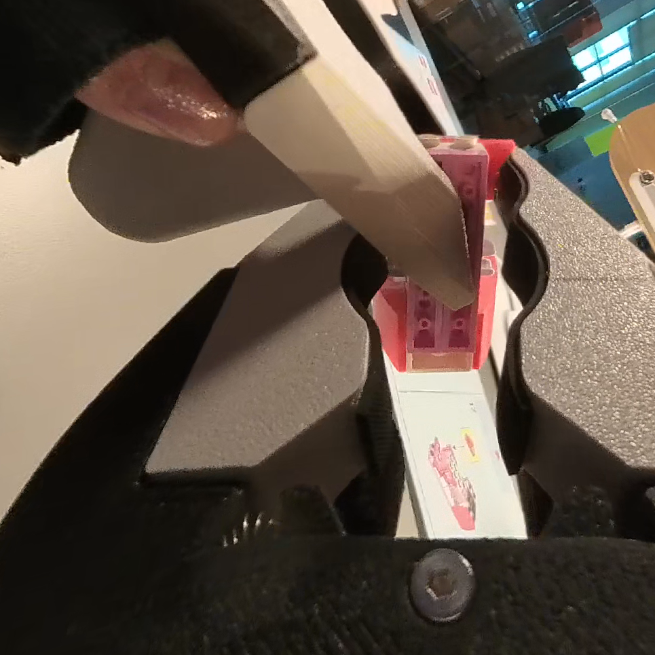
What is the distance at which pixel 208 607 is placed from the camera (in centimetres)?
5.9

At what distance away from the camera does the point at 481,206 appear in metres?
0.109

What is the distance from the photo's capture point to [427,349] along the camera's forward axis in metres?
0.131

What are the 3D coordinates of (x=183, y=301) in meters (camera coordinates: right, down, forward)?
(-0.044, -0.012, 0.203)

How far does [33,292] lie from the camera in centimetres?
16.5

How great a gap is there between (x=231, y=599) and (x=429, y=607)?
0.018 metres

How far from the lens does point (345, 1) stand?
115 mm

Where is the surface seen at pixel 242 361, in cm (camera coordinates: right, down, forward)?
(-1.0, 0.3, 8.5)

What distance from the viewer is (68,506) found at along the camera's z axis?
74 millimetres

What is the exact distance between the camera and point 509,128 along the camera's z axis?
4101mm

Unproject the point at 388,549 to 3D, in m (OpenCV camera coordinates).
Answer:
(0.007, 0.020, 0.059)

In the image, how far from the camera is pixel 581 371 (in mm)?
72

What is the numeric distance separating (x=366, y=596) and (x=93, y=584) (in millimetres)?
28

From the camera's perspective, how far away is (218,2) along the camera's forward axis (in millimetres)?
66
